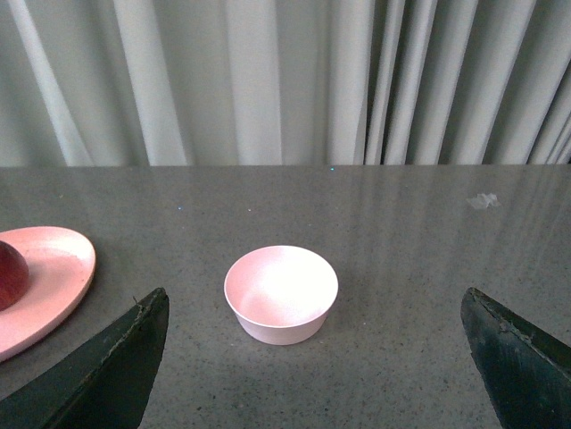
1. to reach the apple at (14, 273) do the jaws go right? Yes or no?
no
2. Give the along-axis distance from the fingertip plane to the apple at (14, 273). Measure in cm.
about 24 cm
